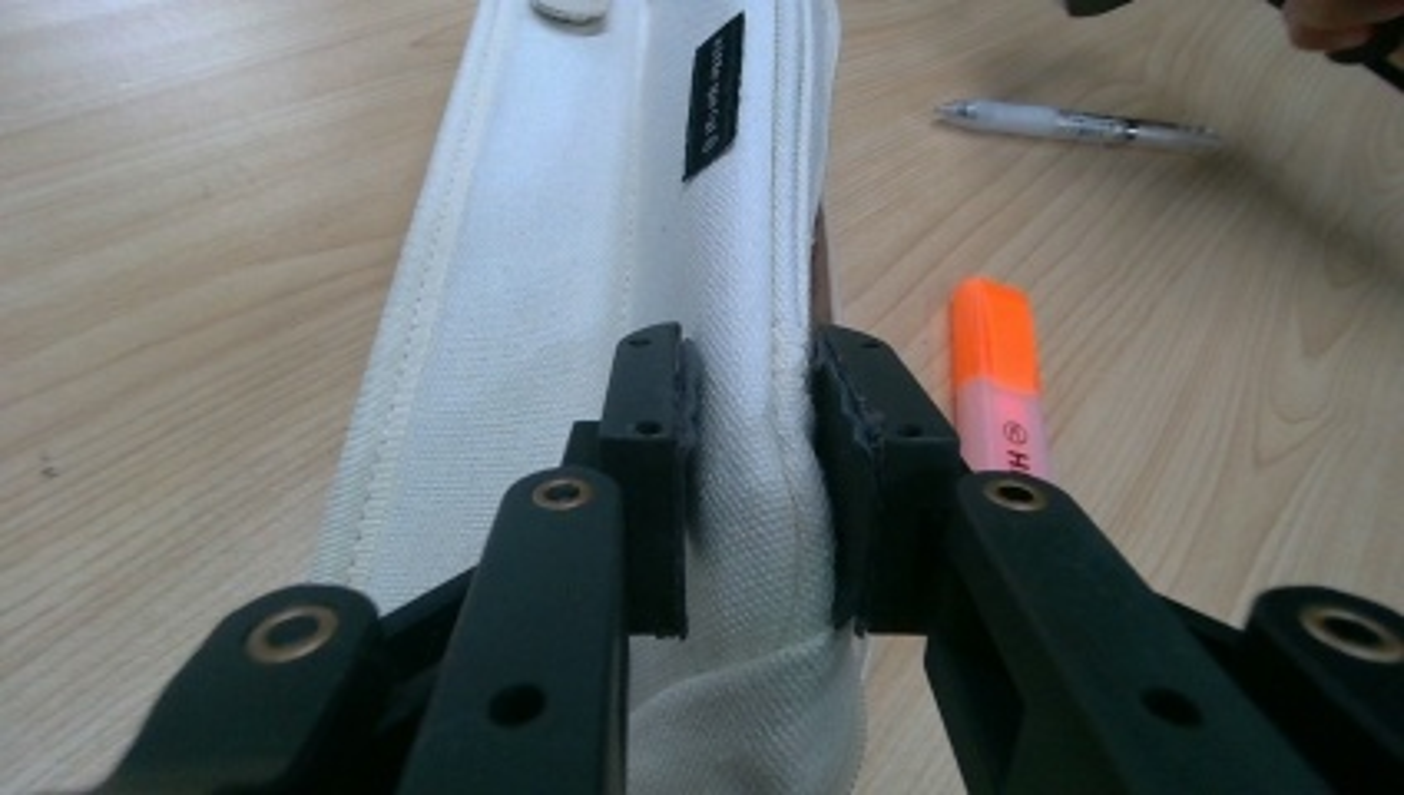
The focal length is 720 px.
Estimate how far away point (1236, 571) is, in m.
0.21
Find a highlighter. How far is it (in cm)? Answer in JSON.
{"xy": [991, 313], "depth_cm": 22.0}
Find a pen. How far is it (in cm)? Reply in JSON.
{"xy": [978, 114], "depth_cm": 28.6}
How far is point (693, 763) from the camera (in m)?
0.10
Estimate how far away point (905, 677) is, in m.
0.17
